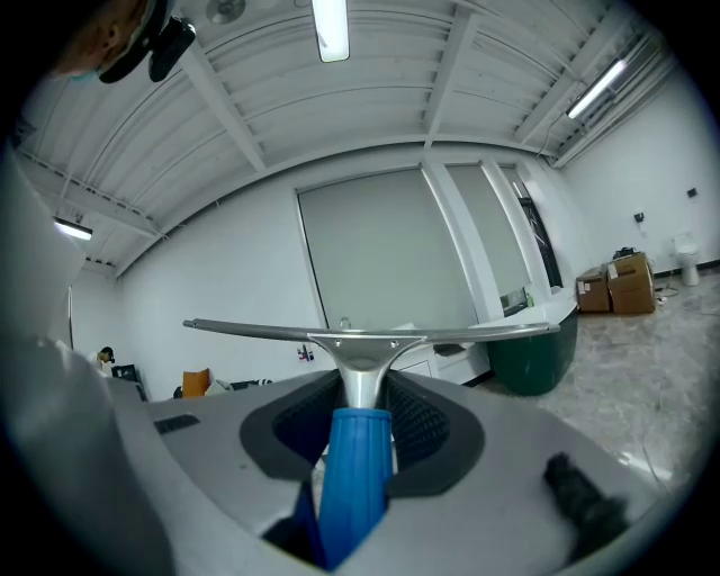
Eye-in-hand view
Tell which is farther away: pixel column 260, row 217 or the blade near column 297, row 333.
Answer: pixel column 260, row 217
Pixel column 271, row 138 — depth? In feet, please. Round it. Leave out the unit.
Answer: 4
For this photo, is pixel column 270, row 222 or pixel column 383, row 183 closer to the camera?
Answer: pixel column 270, row 222
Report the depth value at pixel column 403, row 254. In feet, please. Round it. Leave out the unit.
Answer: 6
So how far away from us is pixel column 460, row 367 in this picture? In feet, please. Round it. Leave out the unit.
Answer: 5
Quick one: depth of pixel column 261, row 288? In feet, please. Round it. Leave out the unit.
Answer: 5
